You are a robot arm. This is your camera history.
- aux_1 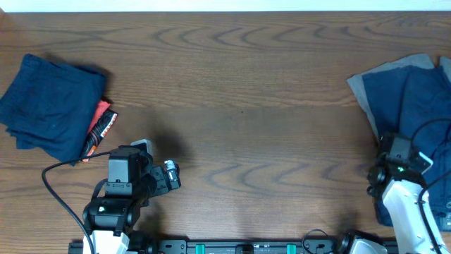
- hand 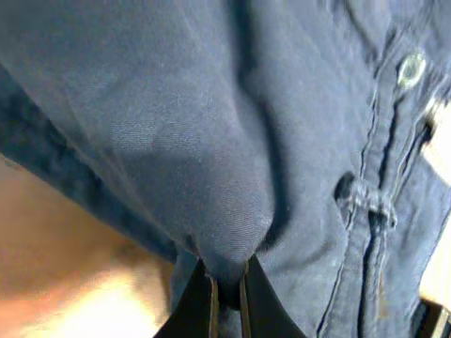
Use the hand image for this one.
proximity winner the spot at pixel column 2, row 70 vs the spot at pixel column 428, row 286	the spot at pixel column 2, row 70
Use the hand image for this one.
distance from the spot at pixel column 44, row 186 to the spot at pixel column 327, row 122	15.0 cm
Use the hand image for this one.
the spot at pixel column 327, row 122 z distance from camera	18.0 cm
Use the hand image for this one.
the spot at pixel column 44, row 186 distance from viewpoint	12.7 cm
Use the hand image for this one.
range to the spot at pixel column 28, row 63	12.6 cm
